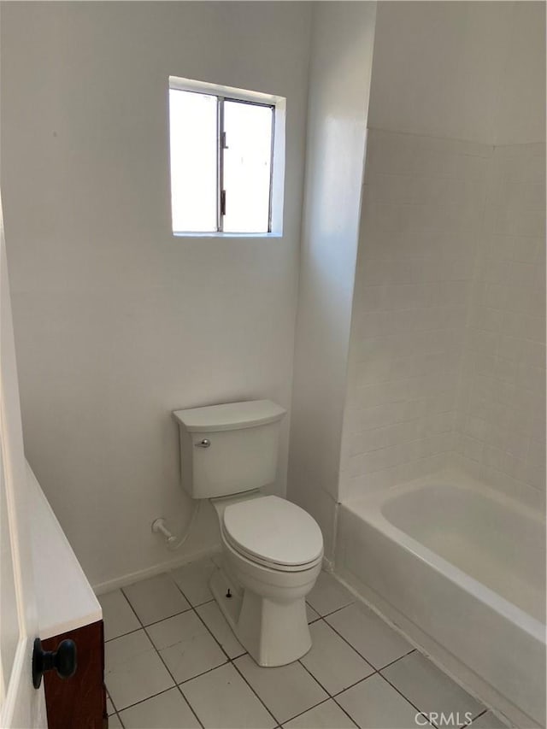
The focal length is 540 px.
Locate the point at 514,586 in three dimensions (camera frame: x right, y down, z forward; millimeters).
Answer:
(996, 917, 2219)

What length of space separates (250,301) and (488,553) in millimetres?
1504

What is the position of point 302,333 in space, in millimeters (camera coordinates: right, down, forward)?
(127, -137, 2393)

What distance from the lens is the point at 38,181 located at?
172 cm

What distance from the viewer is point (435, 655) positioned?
1941 mm

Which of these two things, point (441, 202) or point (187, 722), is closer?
point (187, 722)

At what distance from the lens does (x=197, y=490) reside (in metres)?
2.15

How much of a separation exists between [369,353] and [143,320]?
35.5 inches

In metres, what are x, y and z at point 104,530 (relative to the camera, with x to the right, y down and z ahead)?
(-0.68, 0.66, 2.15)

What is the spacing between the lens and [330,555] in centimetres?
238

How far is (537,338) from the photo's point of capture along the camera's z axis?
216cm

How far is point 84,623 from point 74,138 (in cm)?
144

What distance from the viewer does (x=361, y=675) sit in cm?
186

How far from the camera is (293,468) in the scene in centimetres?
257

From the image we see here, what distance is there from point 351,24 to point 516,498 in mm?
1987

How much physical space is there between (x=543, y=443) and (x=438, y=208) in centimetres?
104

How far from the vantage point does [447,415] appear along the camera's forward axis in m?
2.51

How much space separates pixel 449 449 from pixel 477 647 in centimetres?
97

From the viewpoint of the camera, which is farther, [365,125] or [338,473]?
[338,473]

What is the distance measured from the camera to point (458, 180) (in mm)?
2176

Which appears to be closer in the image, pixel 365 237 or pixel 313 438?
pixel 365 237
